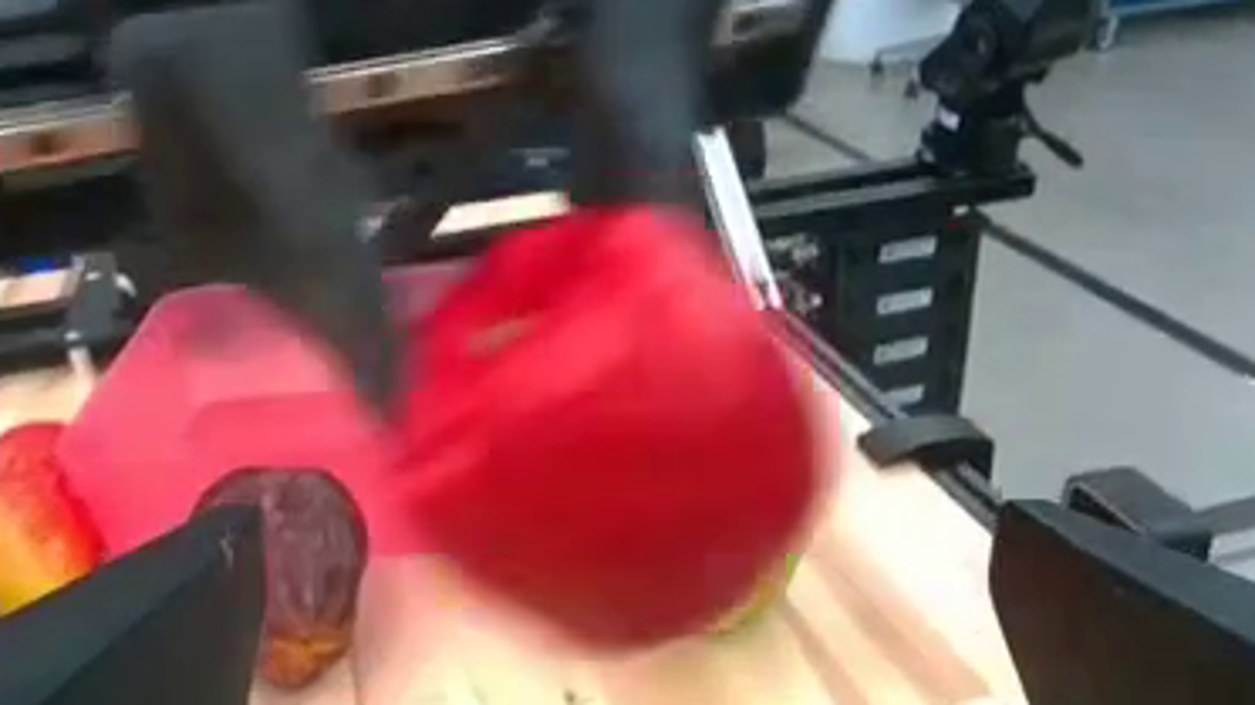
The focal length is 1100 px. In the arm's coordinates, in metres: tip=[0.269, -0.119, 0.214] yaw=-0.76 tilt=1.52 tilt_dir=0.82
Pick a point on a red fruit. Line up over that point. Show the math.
Red fruit: at (605, 423)
Where the gripper would land: below the picture
Gap right in the picture ≈ -0.003 m
Gap up in the picture ≈ 0.029 m
Picture right, in the arm's axes = (cos(yaw), sin(yaw)) = (cos(-0.76), sin(-0.76)) = (0.725, -0.689)
Picture up, in the arm's axes = (-sin(yaw), cos(yaw)) = (0.689, 0.725)
Move = gap right × picture right + gap up × picture up = -0.003 × (0.725, -0.689) + 0.029 × (0.689, 0.725) = (0.018, 0.023) m
New position = tip + move = (0.269, -0.119) + (0.018, 0.023) = (0.287, -0.096) m
Distance to move = √(0.018² + 0.023²) = 0.029 m
Lined up already (within 0.02 m)? 0.029 ≥ 0.02, so no
